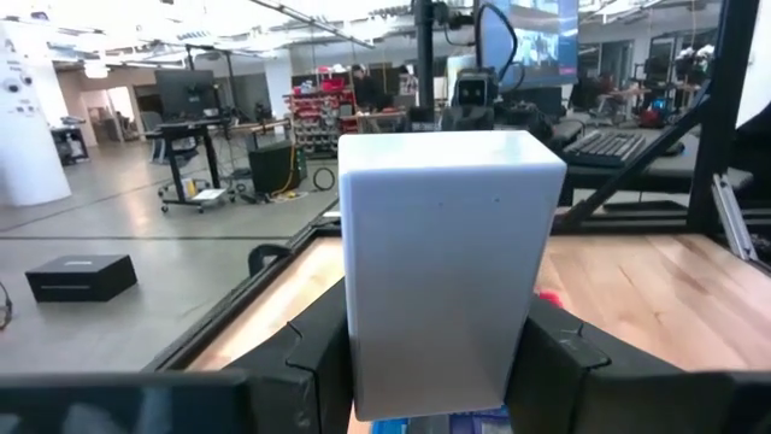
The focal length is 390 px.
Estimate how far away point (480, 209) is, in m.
0.062
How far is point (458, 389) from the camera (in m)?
0.085
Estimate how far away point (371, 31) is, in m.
5.033
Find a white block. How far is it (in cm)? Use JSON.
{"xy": [451, 193], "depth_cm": 6.0}
